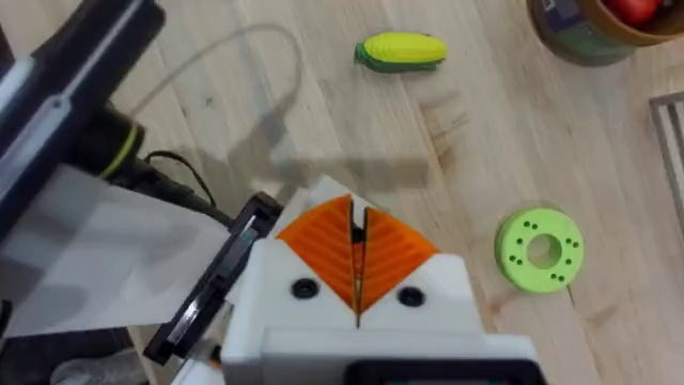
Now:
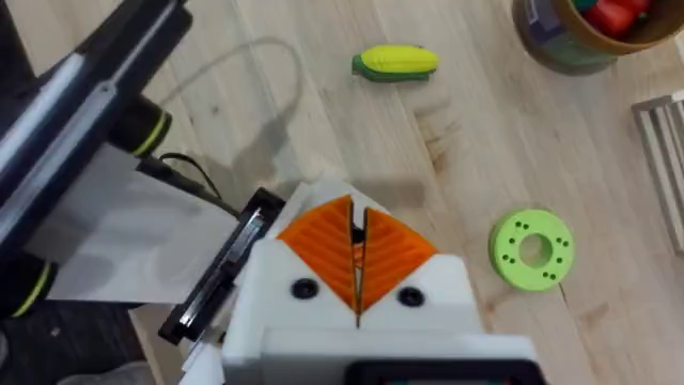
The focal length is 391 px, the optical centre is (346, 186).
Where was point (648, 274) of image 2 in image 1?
[659, 276]
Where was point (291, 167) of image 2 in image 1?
[289, 161]
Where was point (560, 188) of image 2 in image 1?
[571, 186]
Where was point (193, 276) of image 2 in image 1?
[180, 292]
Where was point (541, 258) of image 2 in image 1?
[549, 259]
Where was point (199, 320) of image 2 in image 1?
[187, 337]
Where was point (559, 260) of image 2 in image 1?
[568, 261]
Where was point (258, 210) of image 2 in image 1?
[252, 218]
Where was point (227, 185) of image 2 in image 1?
[221, 181]
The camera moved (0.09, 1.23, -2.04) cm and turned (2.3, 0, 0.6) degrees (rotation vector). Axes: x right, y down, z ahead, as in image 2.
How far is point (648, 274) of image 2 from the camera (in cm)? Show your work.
Same point in image 1: (659, 276)
Lens distortion: small
Without the rotation = (659, 276) rotated by (-2.3, 0, -0.6) degrees = (663, 289)
Parallax in x = 663 − 648 = 15 px
Pixels from centre = 663 − 346 = 317 px
Depth = (focal length × move right − pixels from centre × move ahead) / parallax = (391 × 0.09 − 317 × (-2.04)) / 15 = (35.19 − (-646.68)) / 15 = 681.87 / 15 = 45.5 cm
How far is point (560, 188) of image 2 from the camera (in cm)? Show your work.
Same point in image 1: (571, 186)
Lens distortion: small
Without the rotation = (571, 186) rotated by (-2.3, 0, -0.6) degrees = (571, 199)
Parallax in x = 571 − 560 = 11 px
Pixels from centre = 571 − 346 = 225 px
Depth = (focal length × move right − pixels from centre × move ahead) / parallax = (391 × 0.09 − 225 × (-2.04)) / 11 = (35.19 − (-459)) / 11 = 494.19 / 11 = 44.9 cm
